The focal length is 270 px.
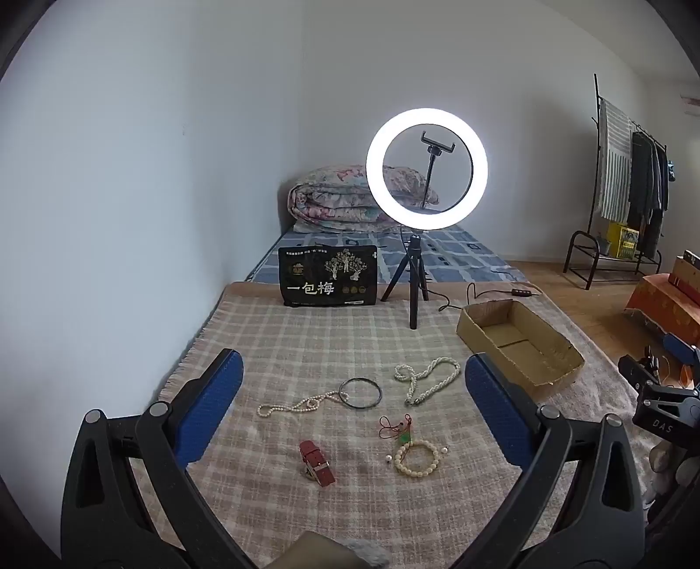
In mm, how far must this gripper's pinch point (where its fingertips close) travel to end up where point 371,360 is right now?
370

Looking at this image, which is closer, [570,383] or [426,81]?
[570,383]

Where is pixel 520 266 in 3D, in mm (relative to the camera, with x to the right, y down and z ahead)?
(1306, -75, 1789)

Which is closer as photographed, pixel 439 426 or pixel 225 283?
pixel 439 426

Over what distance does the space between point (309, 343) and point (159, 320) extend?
300mm

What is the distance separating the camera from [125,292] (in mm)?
308

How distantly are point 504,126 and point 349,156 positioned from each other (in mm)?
1141

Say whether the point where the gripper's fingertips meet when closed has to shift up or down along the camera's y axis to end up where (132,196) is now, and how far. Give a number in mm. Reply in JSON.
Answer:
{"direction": "up", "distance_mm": 160}

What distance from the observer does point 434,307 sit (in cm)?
65.7

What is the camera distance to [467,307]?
0.54 metres

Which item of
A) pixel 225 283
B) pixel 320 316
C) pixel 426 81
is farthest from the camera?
pixel 426 81

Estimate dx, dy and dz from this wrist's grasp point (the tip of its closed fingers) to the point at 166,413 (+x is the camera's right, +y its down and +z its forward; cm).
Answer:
(-5.8, 0.8, -6.9)

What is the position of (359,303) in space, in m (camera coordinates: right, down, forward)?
(0.019, 0.068, 0.656)

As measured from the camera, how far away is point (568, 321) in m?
0.55

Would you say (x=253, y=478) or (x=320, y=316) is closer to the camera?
(x=253, y=478)

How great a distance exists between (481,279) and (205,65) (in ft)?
3.35

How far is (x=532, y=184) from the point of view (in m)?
1.63

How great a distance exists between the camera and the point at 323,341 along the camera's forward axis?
0.53 metres

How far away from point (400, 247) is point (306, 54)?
1411 millimetres

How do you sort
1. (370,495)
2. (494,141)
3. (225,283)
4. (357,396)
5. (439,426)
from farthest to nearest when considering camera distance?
(494,141) > (225,283) > (357,396) > (439,426) > (370,495)

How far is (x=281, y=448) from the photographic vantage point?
30.3cm

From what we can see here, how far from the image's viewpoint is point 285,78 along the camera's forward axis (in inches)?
41.40

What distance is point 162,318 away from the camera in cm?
40.8

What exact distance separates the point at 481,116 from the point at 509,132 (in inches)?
9.77

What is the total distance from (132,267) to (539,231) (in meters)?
2.40

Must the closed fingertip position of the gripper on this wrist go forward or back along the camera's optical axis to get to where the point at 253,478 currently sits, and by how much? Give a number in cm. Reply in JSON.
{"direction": "forward", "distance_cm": 12.3}

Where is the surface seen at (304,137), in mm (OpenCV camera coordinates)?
(-300, -886, 1543)
